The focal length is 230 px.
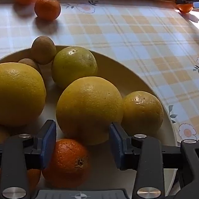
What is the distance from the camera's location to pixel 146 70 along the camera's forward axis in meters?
0.304

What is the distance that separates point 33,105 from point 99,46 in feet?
0.530

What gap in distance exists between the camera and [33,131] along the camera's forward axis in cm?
20.1

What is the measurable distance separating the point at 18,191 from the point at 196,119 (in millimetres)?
261

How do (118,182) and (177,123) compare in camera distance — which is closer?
(118,182)

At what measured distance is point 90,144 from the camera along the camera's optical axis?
7.41 inches

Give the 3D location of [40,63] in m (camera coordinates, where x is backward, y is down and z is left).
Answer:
(-0.220, -0.035, 0.058)

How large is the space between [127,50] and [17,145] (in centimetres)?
25.3

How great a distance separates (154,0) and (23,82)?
1.260 ft

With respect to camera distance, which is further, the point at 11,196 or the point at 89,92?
the point at 89,92

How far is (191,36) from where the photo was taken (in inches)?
15.81

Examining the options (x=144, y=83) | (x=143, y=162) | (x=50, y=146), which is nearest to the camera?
(x=143, y=162)

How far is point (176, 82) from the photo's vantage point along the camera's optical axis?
308mm

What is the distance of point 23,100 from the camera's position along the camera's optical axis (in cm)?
16.8

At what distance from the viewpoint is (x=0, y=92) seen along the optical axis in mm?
161

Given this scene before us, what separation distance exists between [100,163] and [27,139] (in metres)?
0.111

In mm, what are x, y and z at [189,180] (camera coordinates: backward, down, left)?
(-76, 30, -33)

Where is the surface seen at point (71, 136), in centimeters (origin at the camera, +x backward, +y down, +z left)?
(-18.4, 3.0, 2.2)

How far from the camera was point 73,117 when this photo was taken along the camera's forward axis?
0.174 meters

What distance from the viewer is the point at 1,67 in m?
0.170

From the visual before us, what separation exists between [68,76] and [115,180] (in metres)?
0.106

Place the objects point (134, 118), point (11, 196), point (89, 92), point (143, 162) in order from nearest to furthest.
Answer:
point (11, 196) < point (143, 162) < point (89, 92) < point (134, 118)

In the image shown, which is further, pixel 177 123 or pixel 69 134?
pixel 177 123
